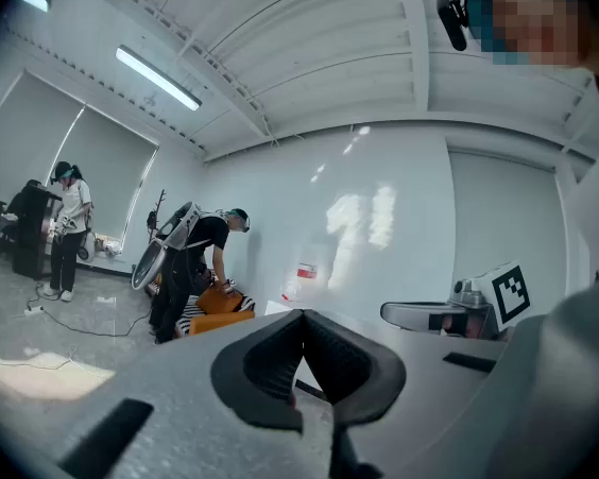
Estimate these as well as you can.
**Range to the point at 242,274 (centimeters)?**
184.3 centimeters

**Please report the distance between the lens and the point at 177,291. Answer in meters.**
1.136 meters

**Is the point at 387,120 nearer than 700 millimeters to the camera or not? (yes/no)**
no

